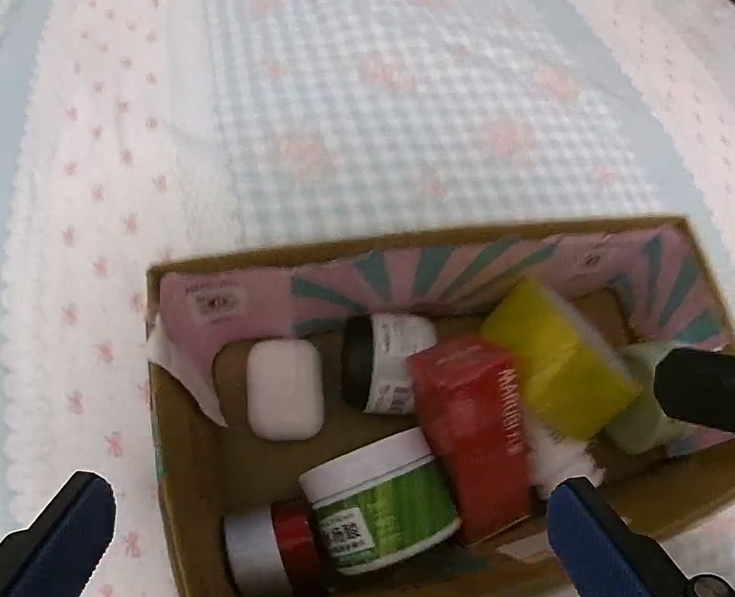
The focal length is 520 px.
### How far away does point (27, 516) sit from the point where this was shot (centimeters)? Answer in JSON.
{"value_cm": 24.5}

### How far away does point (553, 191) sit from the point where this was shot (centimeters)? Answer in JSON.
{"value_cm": 41.3}

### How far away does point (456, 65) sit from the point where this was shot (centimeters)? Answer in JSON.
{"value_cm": 45.7}

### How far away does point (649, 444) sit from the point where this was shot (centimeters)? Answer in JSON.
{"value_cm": 28.4}

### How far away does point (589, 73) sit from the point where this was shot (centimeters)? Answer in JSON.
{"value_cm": 49.3}

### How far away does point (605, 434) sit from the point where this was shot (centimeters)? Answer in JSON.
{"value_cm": 31.3}

